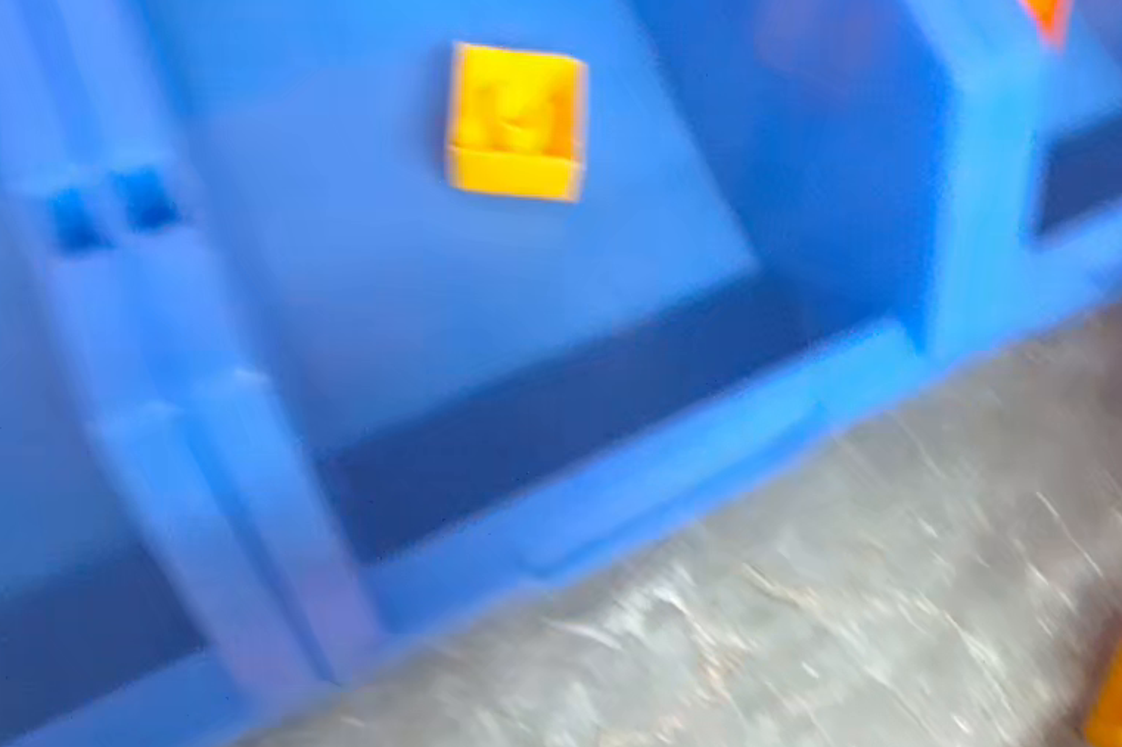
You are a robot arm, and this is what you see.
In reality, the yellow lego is 3.7 centimeters wide.
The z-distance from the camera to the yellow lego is 27.3 centimeters.
